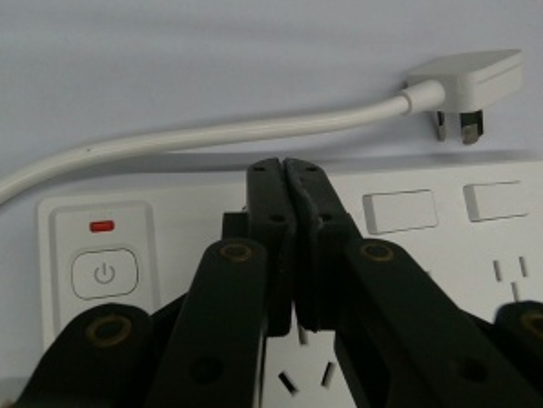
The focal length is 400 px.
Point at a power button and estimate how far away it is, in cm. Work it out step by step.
Position in the image: (102, 268)
Edge pixels: (74, 277), (137, 270)
Apparent size = √((137 - 74)² + (277 - 270)²) = 63 px
Physical size ≈ 1.7 cm
Depth = focal length · physical size / apparent size = 400 · 1.7 / 63 = 10.8 cm
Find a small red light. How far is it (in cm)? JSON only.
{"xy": [97, 226], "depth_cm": 11.6}
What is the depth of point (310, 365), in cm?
12.6
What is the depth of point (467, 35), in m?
0.198
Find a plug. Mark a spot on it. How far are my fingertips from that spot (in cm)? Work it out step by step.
Where the fingertips would meet: pixel (290, 196), depth ≈ 11.2 cm
Plug: pixel (478, 75), depth ≈ 14.8 cm
Ahead = object depth - fingertip depth = 14.8 - 11.2 = 3.6 cm
Right of the fingertips ≈ 7.4 cm
Down from the fingertips ≈ -4.5 cm
Straight-line distance = √(ahead² + right² + down²) = √(3.6² + 7.4² + (-4.5)²) = 9.4 cm
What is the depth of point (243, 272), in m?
0.068
